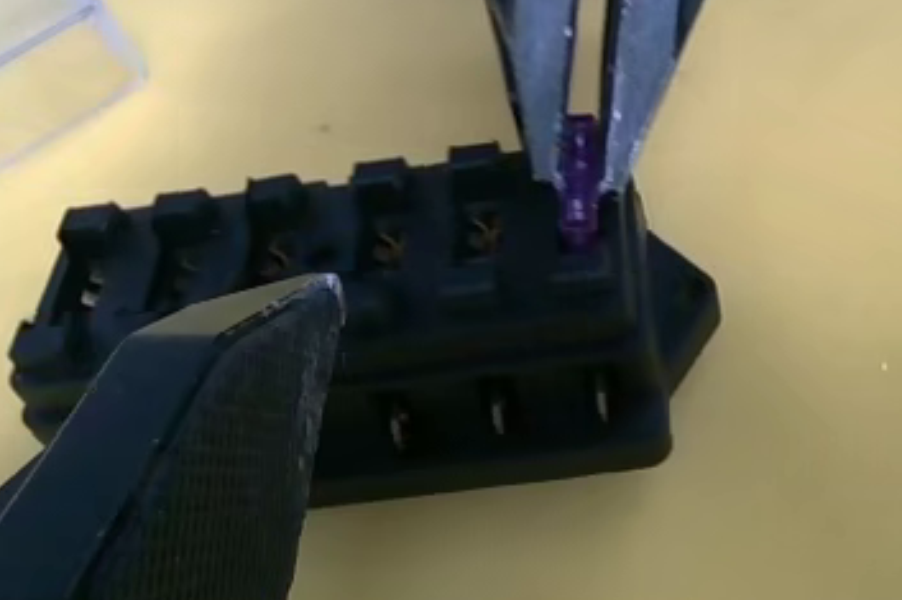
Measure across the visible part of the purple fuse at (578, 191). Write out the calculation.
True span ≈ 1.8 cm
Endpoints: (575, 246), (584, 116)
Span in the image = √((584 - 575)² + (246 - 116)²) = 130 px
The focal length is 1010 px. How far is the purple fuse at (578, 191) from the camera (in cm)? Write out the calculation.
Distance = focal length × true span / span in the image = 1010 × 1.8 / 130 = 14.0 cm
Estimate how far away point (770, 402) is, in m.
0.150
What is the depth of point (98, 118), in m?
0.215
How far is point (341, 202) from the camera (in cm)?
15.3
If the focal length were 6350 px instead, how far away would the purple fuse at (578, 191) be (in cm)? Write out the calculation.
Distance = focal length × true span / span in the image = 6350 × 1.8 / 130 = 87.9 cm
